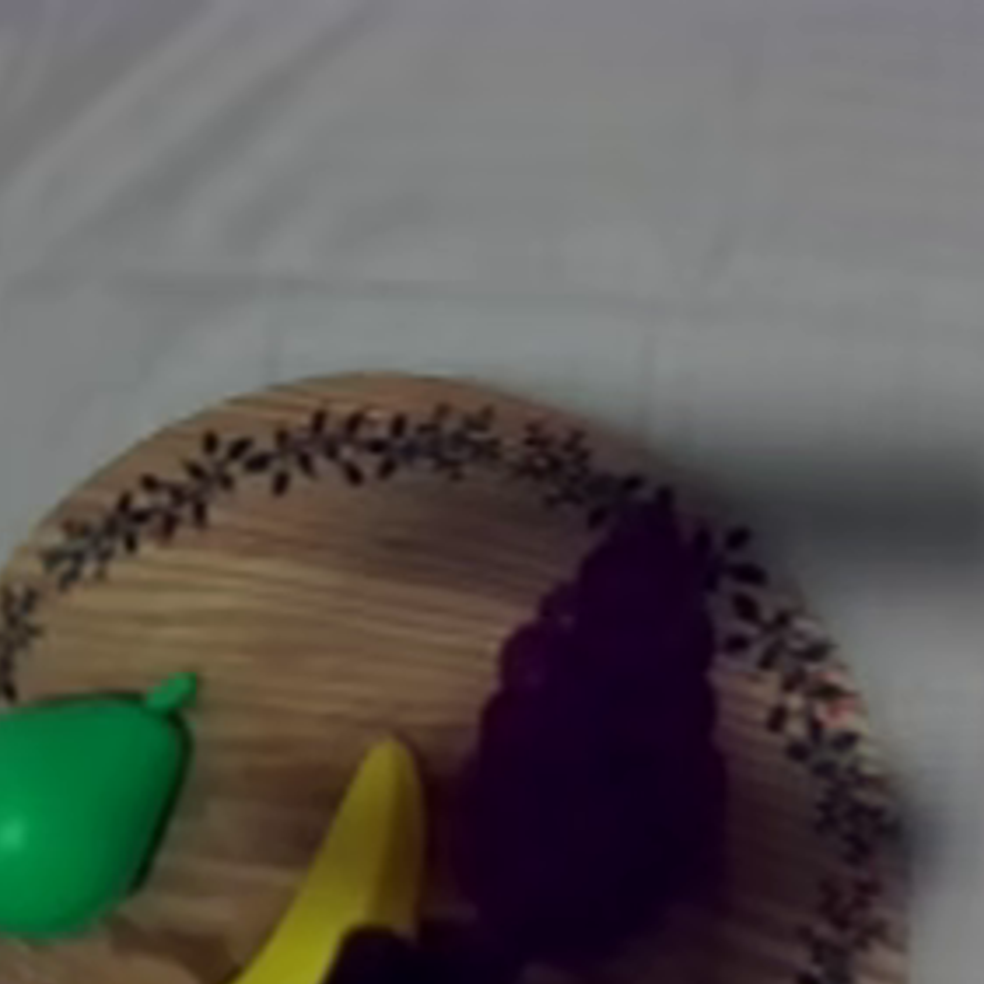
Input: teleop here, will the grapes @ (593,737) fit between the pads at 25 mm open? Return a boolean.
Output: False
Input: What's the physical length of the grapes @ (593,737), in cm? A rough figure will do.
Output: 9
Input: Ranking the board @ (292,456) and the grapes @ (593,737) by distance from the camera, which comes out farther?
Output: board
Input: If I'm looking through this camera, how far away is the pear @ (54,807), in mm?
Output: 359
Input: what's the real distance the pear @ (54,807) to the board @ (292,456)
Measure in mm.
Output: 122
